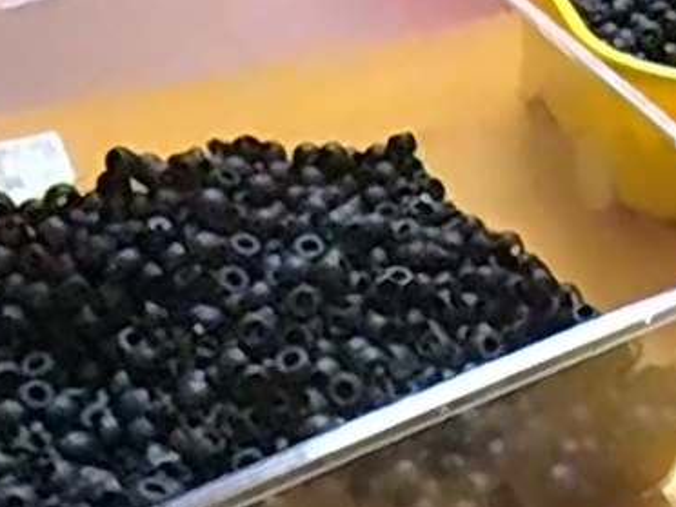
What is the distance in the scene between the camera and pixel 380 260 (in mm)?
546

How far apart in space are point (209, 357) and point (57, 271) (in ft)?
0.335

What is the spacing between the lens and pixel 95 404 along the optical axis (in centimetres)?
53.9

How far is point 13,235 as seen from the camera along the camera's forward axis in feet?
1.930

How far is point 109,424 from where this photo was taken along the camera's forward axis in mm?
518

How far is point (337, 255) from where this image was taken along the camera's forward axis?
53.5 centimetres

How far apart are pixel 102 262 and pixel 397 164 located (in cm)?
15.5

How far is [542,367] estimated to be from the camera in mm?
378

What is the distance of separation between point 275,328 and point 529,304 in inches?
4.30

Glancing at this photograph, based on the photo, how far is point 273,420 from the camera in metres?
0.471

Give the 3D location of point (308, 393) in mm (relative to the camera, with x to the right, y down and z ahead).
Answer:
(-10, 53, 477)

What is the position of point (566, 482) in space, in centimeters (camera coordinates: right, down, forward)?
(8.4, 8.6, 45.2)

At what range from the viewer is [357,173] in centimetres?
63.0

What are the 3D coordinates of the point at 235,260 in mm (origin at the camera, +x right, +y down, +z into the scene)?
(-42, 3, 553)

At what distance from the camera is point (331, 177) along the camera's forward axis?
0.623 m

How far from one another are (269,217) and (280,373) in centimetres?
11.1

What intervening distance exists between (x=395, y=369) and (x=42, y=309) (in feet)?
0.536

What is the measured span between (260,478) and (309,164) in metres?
0.292
